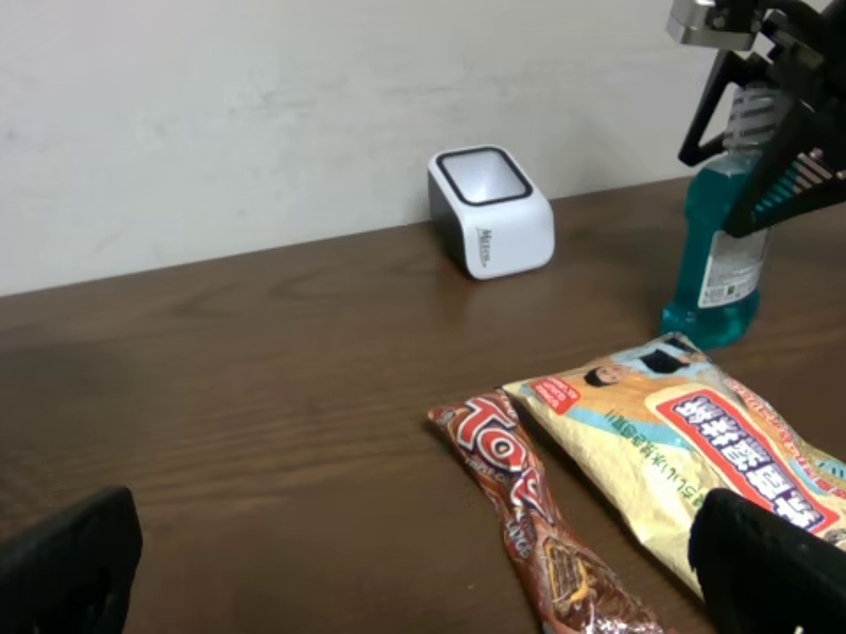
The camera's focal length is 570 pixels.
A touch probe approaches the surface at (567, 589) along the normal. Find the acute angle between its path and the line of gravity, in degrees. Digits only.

11

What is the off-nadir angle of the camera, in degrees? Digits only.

58

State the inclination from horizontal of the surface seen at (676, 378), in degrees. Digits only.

11

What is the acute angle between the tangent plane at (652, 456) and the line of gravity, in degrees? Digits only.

65

